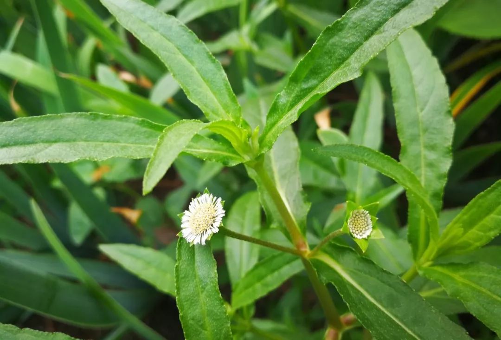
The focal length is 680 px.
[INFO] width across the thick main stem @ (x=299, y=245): 0.2 cm
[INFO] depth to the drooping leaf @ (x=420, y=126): 13.5 cm
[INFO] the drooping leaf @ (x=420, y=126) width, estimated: 1.1 cm
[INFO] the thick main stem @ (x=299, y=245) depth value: 12.7 cm
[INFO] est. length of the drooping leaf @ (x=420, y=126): 4.4 cm
